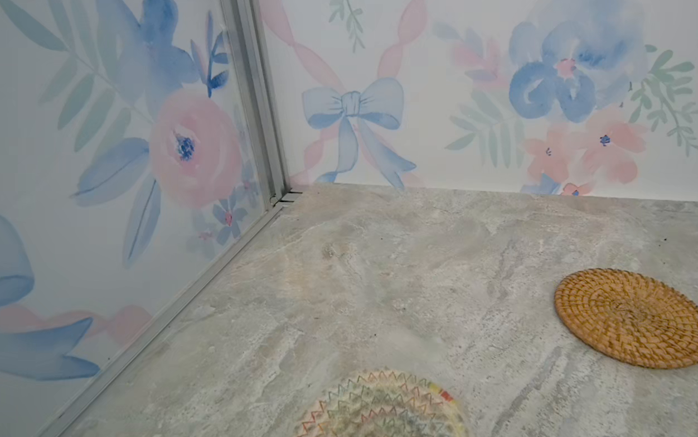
[INFO] depth reading for the spot at (346,250) (inches): 15.3
[INFO] the spot at (340,117) to the spot at (350,392) depth separation (inches): 12.2
[INFO] distance between the spot at (121,432) and the spot at (350,392) (inches): 5.4
